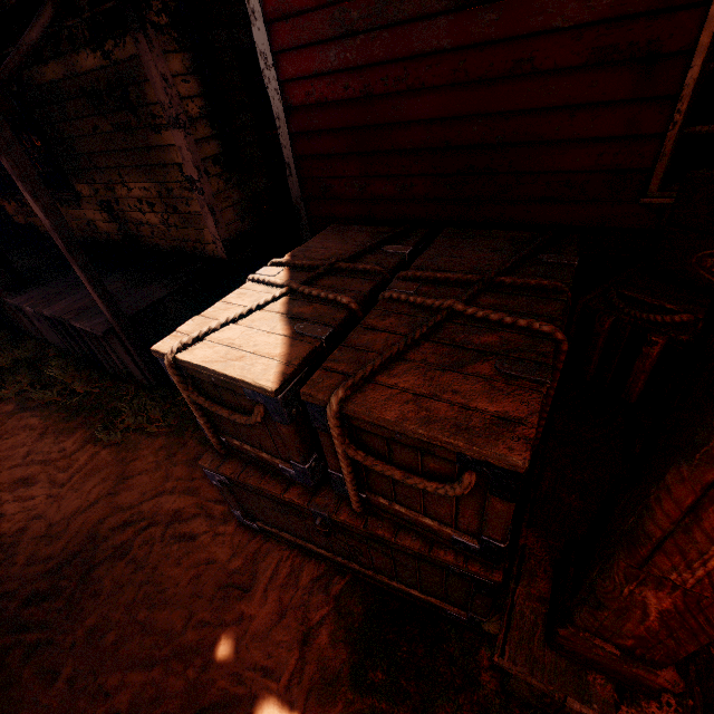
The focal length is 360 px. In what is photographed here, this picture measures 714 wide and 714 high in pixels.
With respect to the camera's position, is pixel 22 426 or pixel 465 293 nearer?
pixel 465 293

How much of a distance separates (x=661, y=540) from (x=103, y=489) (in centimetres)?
435

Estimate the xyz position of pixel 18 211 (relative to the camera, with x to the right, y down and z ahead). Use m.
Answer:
(-7.53, -3.24, 7.94)

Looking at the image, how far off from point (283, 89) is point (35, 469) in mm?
4757

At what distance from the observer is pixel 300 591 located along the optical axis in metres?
2.62

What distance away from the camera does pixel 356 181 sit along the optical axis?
3688 mm

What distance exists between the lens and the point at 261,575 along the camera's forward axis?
2734 millimetres

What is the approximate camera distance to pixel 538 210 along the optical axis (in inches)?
119

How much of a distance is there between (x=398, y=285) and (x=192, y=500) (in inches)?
108

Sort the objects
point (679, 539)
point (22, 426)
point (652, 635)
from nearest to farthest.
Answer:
1. point (679, 539)
2. point (652, 635)
3. point (22, 426)

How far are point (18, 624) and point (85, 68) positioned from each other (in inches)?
233

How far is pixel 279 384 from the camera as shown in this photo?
5.59ft

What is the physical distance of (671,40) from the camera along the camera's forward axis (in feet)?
7.03

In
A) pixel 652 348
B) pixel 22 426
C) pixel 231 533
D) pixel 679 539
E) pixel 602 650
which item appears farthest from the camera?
pixel 22 426

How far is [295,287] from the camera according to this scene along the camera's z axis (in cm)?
237

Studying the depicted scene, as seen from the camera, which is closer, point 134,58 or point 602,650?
point 602,650

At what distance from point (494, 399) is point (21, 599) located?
3.94 metres

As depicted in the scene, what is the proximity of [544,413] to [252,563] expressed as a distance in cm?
245

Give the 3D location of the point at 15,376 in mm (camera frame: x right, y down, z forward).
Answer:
(-5118, 292, 5344)

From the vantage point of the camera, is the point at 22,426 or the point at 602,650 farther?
the point at 22,426

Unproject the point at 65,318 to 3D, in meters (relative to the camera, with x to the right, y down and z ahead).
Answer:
(-3.64, -0.48, 4.45)

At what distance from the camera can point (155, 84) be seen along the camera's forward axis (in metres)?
4.02

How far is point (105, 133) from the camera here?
4969 mm
